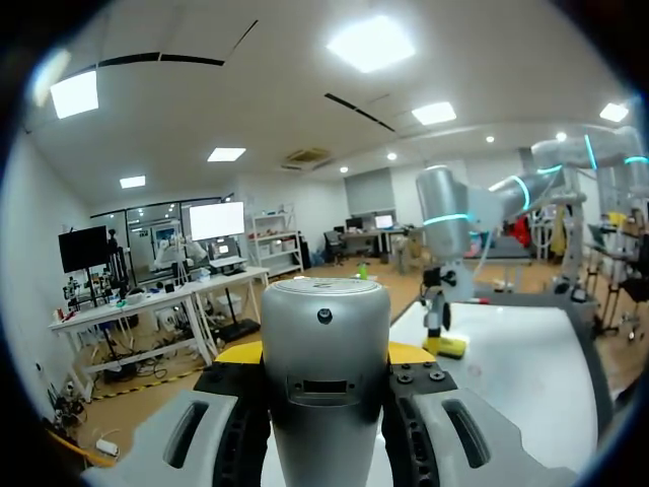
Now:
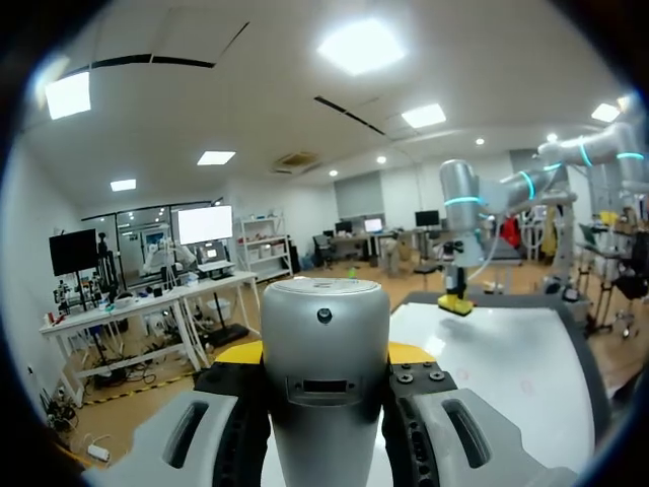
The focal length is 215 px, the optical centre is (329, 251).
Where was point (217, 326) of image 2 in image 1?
[228, 321]
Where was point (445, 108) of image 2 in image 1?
[455, 105]
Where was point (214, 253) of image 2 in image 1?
[226, 248]
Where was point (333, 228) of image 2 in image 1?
[343, 224]
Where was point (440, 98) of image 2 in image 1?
[449, 96]
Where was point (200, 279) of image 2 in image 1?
[212, 275]
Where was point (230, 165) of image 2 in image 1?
[240, 162]
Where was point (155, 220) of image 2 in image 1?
[165, 216]
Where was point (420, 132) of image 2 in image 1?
[430, 129]
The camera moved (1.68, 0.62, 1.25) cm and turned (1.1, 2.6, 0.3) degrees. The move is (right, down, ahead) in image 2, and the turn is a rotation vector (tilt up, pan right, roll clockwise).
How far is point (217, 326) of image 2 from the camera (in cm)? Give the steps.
Match in image 1: (228, 321)
Lens distortion: too large to triangulate
Depth ~ 242.6 cm
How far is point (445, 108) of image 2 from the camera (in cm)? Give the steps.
Match in image 1: (455, 105)
Lens distortion: too large to triangulate
Depth ~ 225.8 cm
